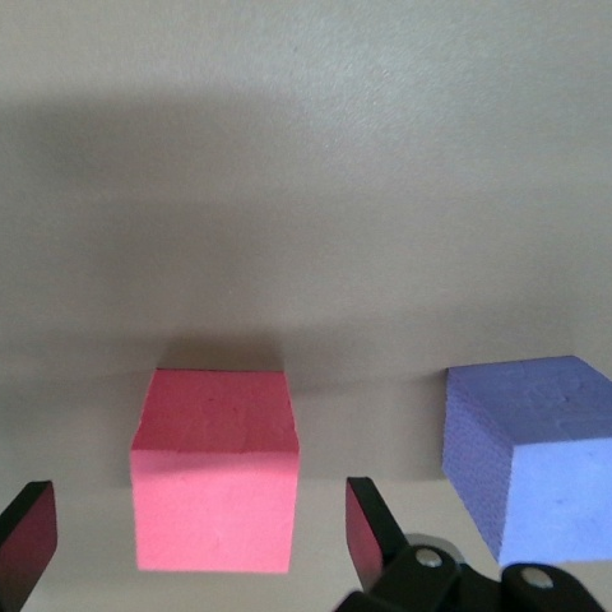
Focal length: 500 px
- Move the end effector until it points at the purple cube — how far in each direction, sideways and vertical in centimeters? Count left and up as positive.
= -12, 1
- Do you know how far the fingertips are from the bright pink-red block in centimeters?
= 2
